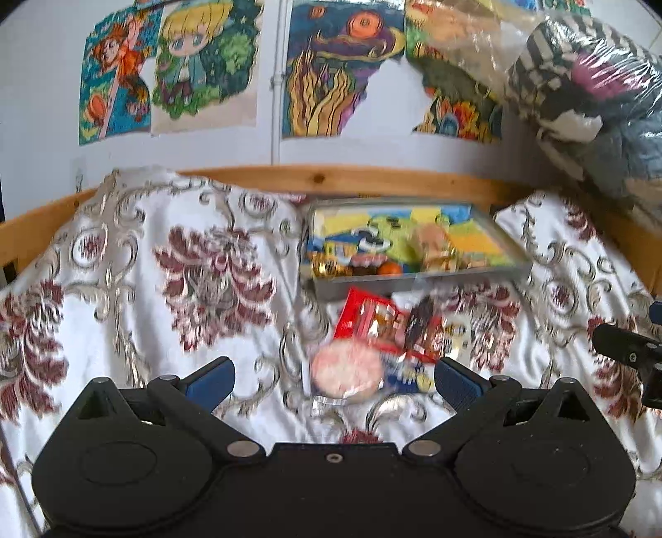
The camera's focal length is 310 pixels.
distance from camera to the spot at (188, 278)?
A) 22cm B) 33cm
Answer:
B) 33cm
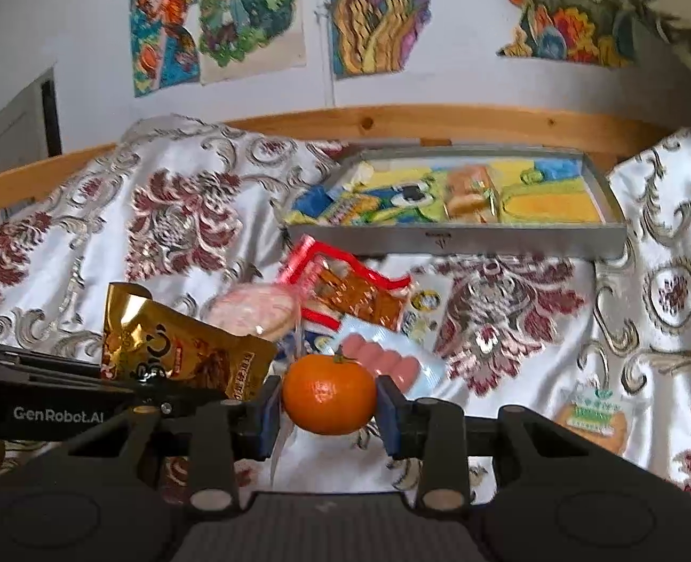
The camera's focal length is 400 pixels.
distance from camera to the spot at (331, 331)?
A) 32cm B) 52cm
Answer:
A) 32cm
